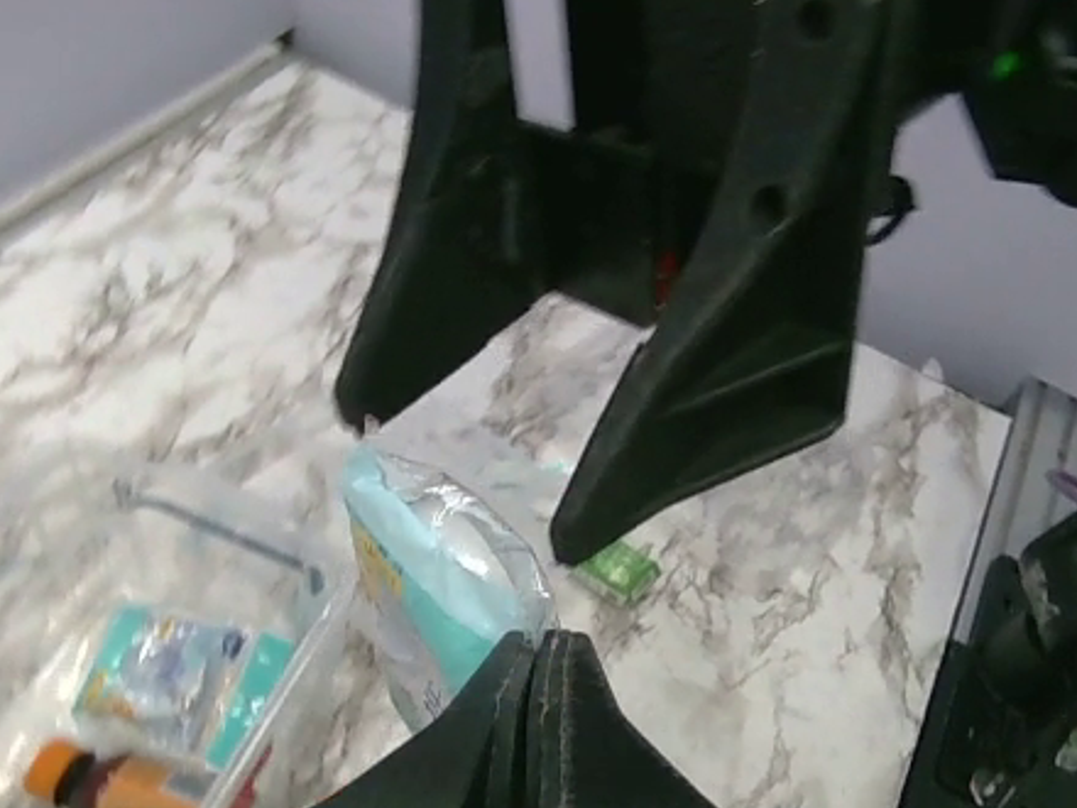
> Turning the photo upside down by spinning it 180 degrees, on which side would the brown bottle at pixel (69, 777) appear, right or left?
Right.
> Moving the teal-edged packet at pixel (194, 681) the greatest distance sideways to touch a side border, which border, left or right, would it touch?
Right.
